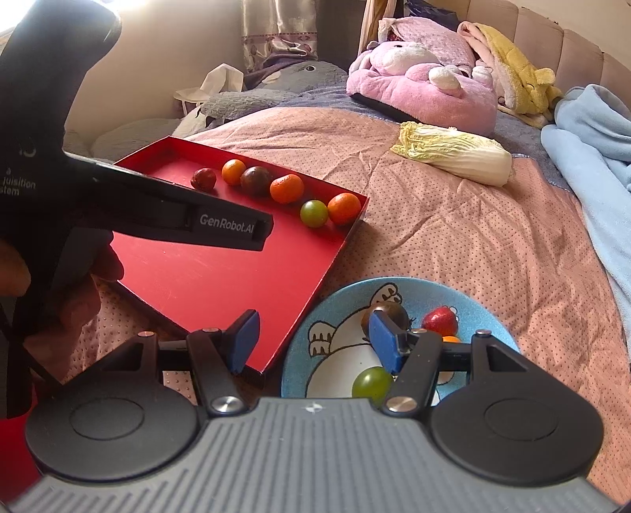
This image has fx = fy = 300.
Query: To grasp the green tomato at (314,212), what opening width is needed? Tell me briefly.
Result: I'd say 0.030m.
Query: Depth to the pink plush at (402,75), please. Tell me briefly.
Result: It's 0.573m away.
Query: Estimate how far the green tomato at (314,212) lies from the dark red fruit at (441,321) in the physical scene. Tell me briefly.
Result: Around 0.171m, point to point.
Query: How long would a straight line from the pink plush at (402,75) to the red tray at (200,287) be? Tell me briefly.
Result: Approximately 0.614m.
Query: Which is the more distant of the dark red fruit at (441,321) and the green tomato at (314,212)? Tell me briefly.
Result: I'd go with the green tomato.
